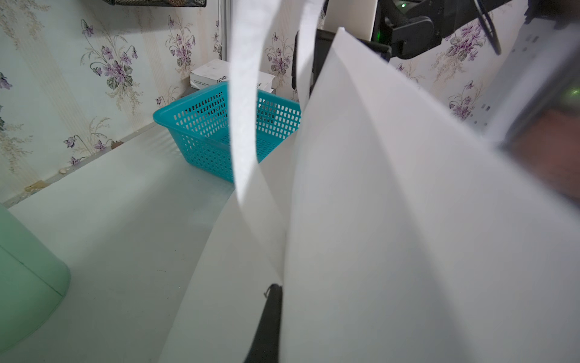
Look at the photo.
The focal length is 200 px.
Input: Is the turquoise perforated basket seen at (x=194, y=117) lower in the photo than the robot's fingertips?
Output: no
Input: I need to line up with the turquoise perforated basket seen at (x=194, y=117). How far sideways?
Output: 8.0 in left
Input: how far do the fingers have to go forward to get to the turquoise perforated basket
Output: around 15.8 in
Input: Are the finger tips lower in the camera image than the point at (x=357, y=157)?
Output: yes
